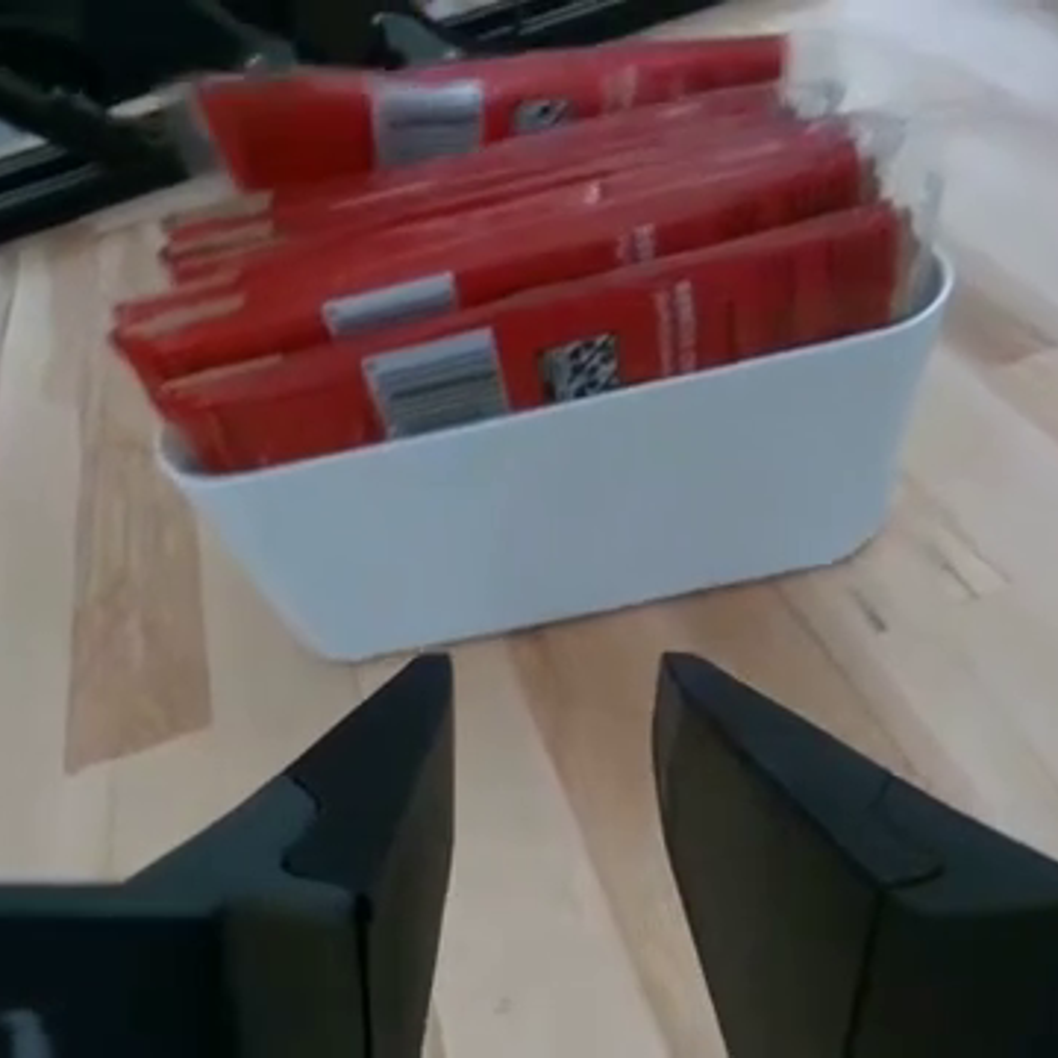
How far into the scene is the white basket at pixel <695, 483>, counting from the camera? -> ~24.3 centimetres.
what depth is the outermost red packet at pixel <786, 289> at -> ~21.1 centimetres.
